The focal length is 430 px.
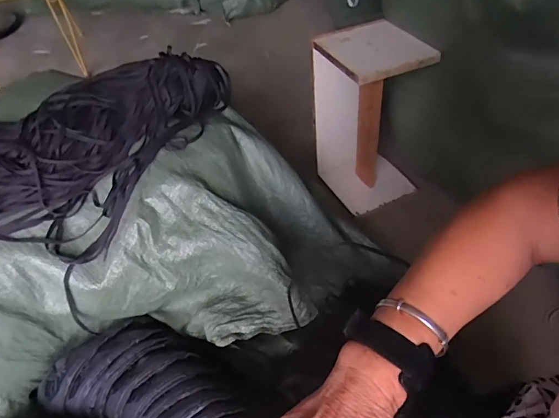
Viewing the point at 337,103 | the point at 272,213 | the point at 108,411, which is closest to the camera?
the point at 108,411

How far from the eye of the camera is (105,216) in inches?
29.41

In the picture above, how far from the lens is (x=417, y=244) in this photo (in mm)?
1079

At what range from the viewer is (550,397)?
34.3 cm

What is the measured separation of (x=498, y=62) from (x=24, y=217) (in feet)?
2.972

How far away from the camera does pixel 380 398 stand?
0.960 feet

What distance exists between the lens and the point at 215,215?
2.423ft

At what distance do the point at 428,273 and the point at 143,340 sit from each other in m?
0.589

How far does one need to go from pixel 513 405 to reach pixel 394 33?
0.903m

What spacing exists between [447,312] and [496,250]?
0.200 feet

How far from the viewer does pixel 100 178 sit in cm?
77.1

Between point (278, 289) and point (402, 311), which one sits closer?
point (402, 311)

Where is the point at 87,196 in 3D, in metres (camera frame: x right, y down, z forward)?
(-0.321, -0.021, 0.761)

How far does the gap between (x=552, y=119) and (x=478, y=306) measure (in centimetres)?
69.2

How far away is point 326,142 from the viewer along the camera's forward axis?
3.914ft

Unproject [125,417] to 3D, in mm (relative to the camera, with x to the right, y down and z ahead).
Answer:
(-235, 322, 678)

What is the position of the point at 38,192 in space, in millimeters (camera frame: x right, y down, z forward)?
(-383, -26, 731)

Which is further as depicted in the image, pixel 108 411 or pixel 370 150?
pixel 370 150

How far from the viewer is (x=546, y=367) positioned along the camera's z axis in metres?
0.882

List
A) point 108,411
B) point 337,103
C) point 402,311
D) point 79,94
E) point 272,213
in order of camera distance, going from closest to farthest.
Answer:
point 402,311
point 108,411
point 79,94
point 272,213
point 337,103

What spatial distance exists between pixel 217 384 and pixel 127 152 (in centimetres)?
42.8

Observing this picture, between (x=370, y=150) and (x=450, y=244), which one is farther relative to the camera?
(x=370, y=150)

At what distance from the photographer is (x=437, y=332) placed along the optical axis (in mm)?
312
